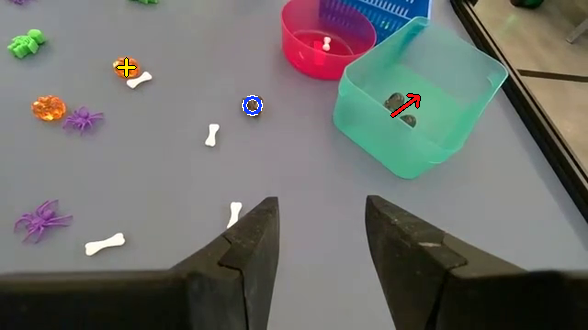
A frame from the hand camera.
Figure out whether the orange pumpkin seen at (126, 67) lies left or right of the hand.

Left.

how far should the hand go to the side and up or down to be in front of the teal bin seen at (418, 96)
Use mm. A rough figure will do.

Right by 151 mm, up by 3 mm.

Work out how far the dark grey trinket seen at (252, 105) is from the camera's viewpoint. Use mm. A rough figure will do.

305 mm.

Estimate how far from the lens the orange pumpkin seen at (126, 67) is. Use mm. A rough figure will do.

306 mm.

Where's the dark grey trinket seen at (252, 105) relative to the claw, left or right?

Left.

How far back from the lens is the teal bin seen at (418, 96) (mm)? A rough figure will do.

384 mm.

